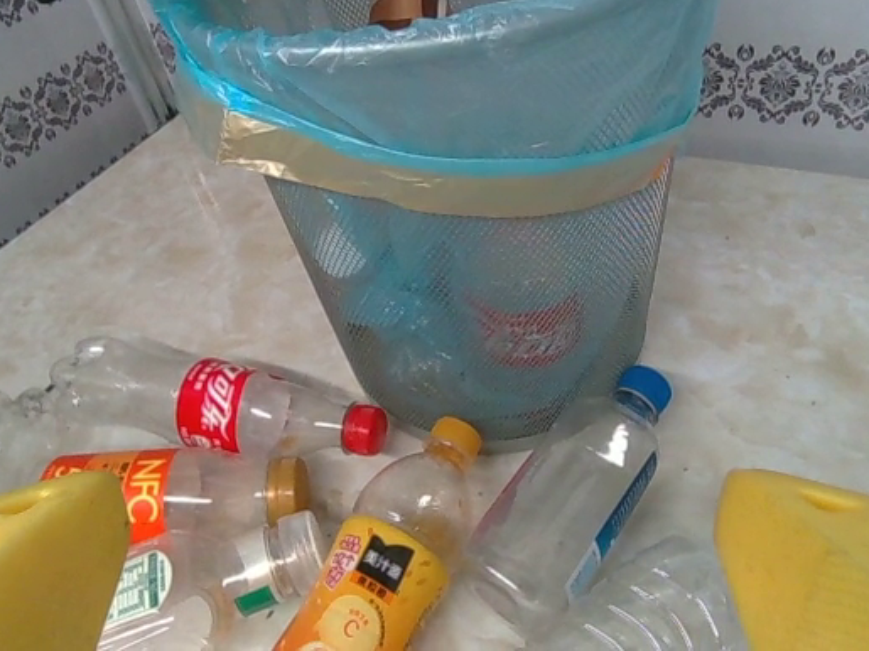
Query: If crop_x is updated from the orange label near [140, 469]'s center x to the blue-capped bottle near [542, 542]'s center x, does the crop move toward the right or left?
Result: Right.
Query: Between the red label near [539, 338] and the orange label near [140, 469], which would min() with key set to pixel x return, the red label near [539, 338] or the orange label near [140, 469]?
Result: The orange label.
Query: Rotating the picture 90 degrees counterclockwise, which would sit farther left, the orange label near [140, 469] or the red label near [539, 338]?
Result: The red label.
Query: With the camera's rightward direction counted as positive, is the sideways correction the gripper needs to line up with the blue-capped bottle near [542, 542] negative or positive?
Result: Positive.
